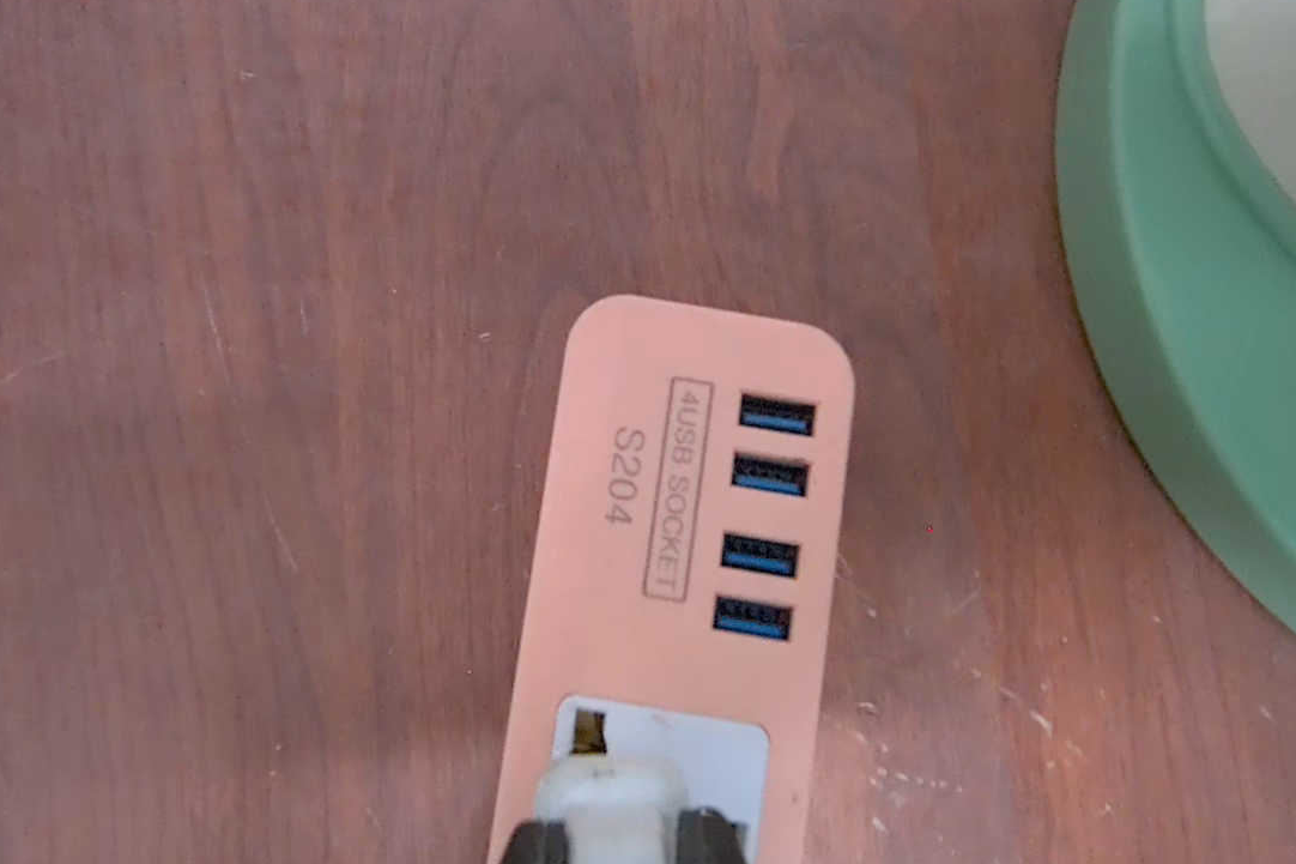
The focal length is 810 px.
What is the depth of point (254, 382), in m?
0.170
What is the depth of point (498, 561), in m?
0.166
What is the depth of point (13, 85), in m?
0.178
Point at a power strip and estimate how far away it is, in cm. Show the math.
Position in the image: (677, 616)
Edges: (529, 594), (825, 637)
Span in the image = sqrt((825 - 529)^2 + (637 - 594)^2) = 299 px
True span: about 6.1 cm
Depth = focal length * true span / span in the image = 810 * 6.1 / 299 = 16.5 cm
